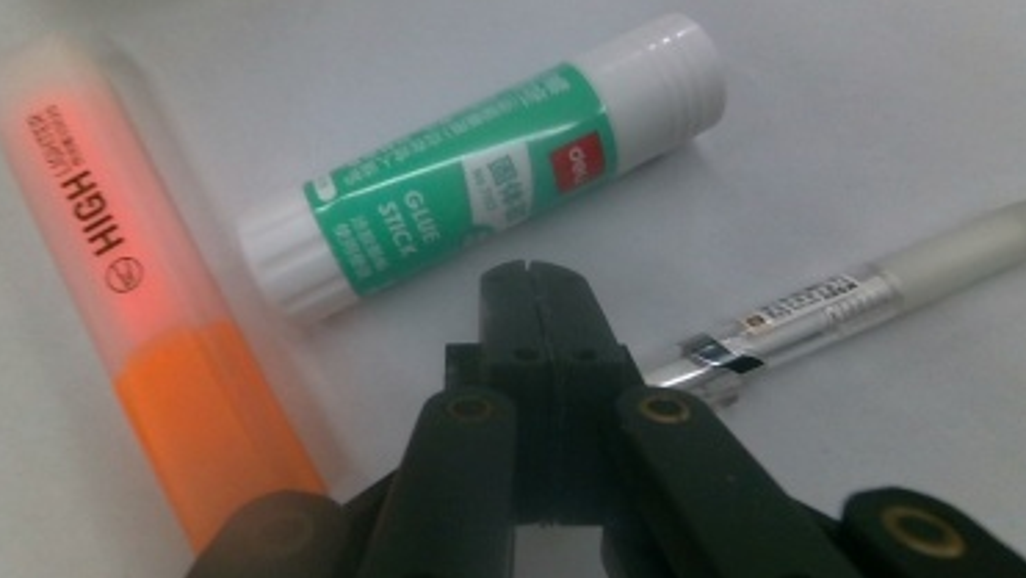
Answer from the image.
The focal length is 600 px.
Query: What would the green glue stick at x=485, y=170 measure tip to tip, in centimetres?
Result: 9.4 centimetres
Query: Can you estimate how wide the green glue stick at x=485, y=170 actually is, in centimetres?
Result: 2.3 centimetres
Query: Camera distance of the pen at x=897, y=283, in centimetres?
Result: 12.1 centimetres
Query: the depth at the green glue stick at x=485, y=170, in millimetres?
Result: 108 millimetres
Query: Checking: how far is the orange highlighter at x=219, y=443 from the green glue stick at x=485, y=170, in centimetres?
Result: 6.8 centimetres
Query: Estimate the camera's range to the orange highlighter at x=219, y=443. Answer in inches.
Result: 4.2 inches
